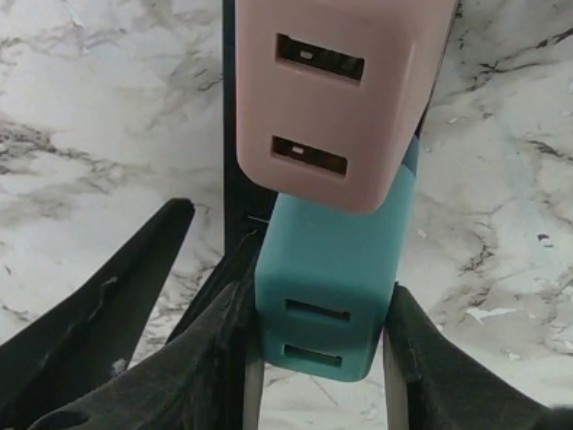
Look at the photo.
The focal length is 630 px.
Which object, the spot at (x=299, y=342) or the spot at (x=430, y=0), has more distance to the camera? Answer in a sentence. From the camera's viewpoint, the farther of the spot at (x=299, y=342) and the spot at (x=430, y=0) is the spot at (x=299, y=342).
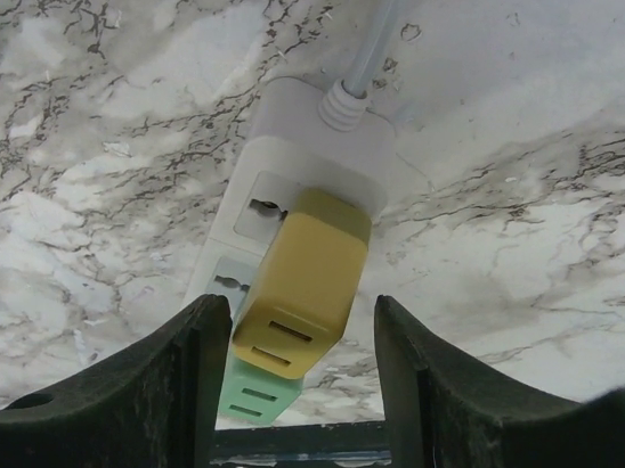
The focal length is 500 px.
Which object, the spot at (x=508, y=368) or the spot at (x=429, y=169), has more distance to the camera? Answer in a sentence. From the camera's viewpoint, the farther of the spot at (x=508, y=368) and the spot at (x=429, y=169) is the spot at (x=508, y=368).
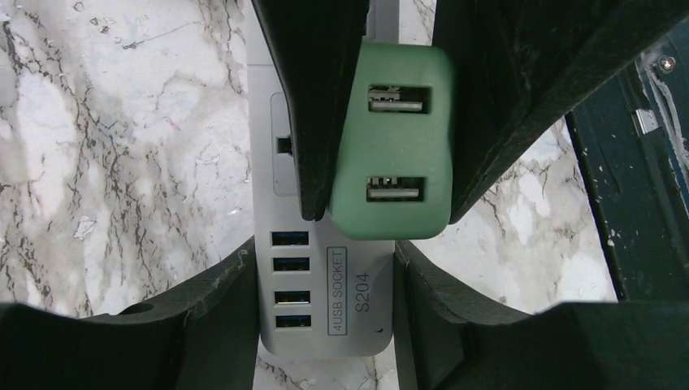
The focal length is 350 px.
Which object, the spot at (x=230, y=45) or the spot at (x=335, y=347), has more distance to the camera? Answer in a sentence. From the camera's viewpoint, the farther of the spot at (x=230, y=45) and the spot at (x=335, y=347) is the spot at (x=230, y=45).
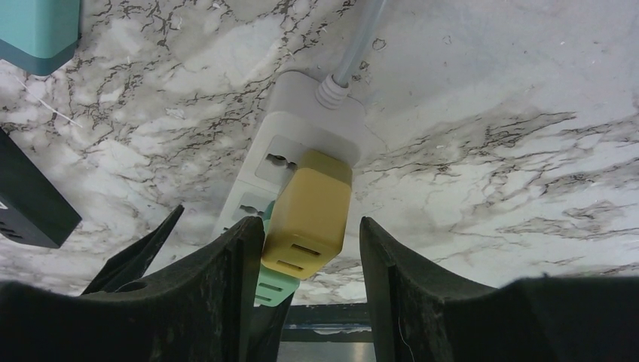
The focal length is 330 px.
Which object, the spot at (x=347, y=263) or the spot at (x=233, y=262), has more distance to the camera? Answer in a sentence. From the camera's viewpoint, the farther of the spot at (x=347, y=263) and the spot at (x=233, y=262) is the spot at (x=347, y=263).
